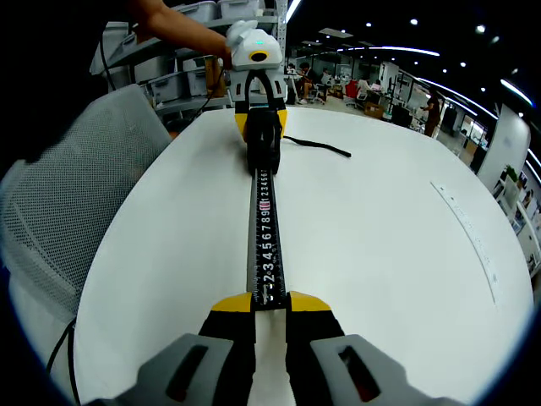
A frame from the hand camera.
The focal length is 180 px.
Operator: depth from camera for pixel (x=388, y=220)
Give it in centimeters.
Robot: It's roughly 19.4 centimeters from the lens.
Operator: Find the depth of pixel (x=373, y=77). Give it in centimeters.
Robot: Looks like 376.5 centimeters.
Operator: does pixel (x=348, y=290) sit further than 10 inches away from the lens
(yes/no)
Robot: no
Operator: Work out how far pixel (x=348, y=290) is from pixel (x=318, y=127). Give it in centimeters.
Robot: I'd say 39.9 centimeters.
